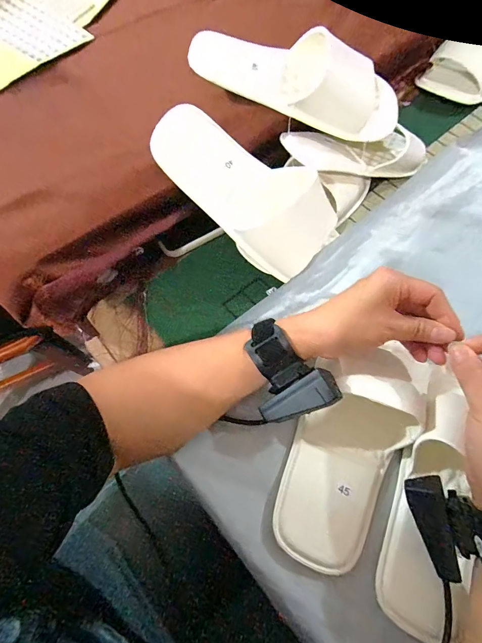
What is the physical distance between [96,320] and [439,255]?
0.44 meters

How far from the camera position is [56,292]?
30.6 centimetres

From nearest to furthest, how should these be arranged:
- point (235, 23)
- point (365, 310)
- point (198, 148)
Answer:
1. point (365, 310)
2. point (198, 148)
3. point (235, 23)

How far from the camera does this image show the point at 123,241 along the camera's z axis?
0.34 meters

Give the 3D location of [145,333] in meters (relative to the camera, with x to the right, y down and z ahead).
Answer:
(-0.108, 0.013, 0.388)

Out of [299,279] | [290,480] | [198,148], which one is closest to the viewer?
[290,480]

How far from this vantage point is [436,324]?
288mm

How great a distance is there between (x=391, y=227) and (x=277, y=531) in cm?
37.6

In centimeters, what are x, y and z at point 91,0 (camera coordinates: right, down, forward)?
(-20.7, -44.3, 47.2)

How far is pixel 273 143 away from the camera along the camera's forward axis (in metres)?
0.41

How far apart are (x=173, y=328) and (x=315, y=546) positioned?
254 mm

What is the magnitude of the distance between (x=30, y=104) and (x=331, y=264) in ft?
1.28

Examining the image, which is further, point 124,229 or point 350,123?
point 350,123

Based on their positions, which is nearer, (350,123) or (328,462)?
(328,462)

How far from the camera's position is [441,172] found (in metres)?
0.48

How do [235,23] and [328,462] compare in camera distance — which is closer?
[328,462]

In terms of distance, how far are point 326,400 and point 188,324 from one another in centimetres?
18.2

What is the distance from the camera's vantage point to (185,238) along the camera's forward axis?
41.9cm

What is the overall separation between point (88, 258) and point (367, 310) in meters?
0.26

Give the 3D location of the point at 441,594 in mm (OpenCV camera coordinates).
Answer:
(160, 218, 272)

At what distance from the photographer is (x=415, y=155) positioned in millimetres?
463

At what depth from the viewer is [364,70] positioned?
1.232 ft

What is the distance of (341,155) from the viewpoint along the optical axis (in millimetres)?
426
